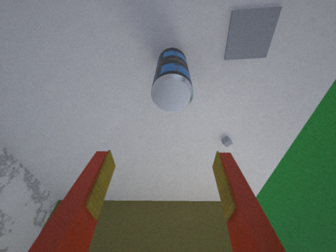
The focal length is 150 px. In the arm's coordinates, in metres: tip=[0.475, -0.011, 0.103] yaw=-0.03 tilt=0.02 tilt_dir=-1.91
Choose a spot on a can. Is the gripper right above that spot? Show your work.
Can: at (172, 82)
Where the gripper would land: (167, 87)
Gap right in the picture ≈ 0.006 m
Gap up in the picture ≈ 0.007 m
Picture right, in the arm's axes = (cos(yaw), sin(yaw)) = (cos(-0.03), sin(-0.03)) = (1.000, -0.030)
Picture up, in the arm's axes = (-sin(yaw), cos(yaw)) = (0.030, 1.000)
Move = gap right × picture right + gap up × picture up = 0.006 × (1.000, -0.030) + 0.007 × (0.030, 1.000) = (0.006, 0.007) m
New position = tip + move = (0.475, -0.011) + (0.006, 0.007) = (0.481, -0.004) m
Distance to move = √(0.006² + 0.007²) = 0.009 m
Lined up (within 0.02 m)? 0.009 < 0.02, so yes
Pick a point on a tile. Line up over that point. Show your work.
Tile: at (251, 32)
Where the gripper would land: (167, 87)
Gap right in the picture ≈ 0.135 m
Gap up in the picture ≈ 0.038 m
Picture right, in the arm's axes = (cos(yaw), sin(yaw)) = (cos(-0.03), sin(-0.03)) = (1.000, -0.030)
Picture up, in the arm's axes = (-sin(yaw), cos(yaw)) = (0.030, 1.000)
Move = gap right × picture right + gap up × picture up = 0.135 × (1.000, -0.030) + 0.038 × (0.030, 1.000) = (0.136, 0.034) m
New position = tip + move = (0.475, -0.011) + (0.136, 0.034) = (0.611, 0.023) m
Distance to move = √(0.136² + 0.034²) = 0.140 m
Already lined up (within 0.02 m)? 0.140 ≥ 0.02, so no
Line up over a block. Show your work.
Block: at (226, 141)
Where the gripper would land: (167, 87)
Gap right in the picture ≈ 0.149 m
Gap up in the picture ≈ -0.202 m
Picture right, in the arm's axes = (cos(yaw), sin(yaw)) = (cos(-0.03), sin(-0.03)) = (1.000, -0.030)
Picture up, in the arm's axes = (-sin(yaw), cos(yaw)) = (0.030, 1.000)
Move = gap right × picture right + gap up × picture up = 0.149 × (1.000, -0.030) + (-0.202) × (0.030, 1.000) = (0.143, -0.206) m
New position = tip + move = (0.475, -0.011) + (0.143, -0.206) = (0.618, -0.217) m
Distance to move = √(0.143² + (-0.206)²) = 0.251 m
Already lined up (within 0.02 m)? 0.251 ≥ 0.02, so no
